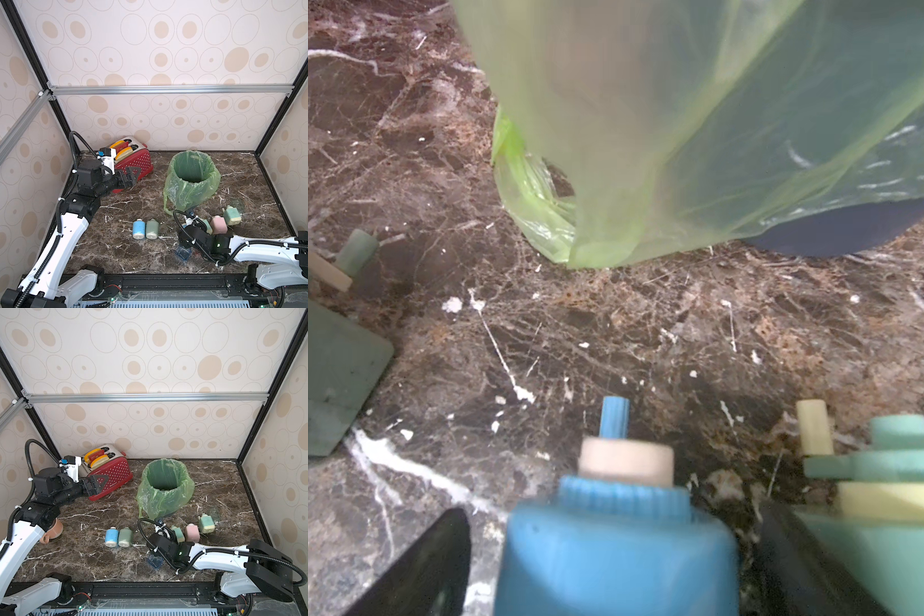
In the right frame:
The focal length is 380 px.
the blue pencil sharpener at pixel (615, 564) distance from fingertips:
2.5 centimetres
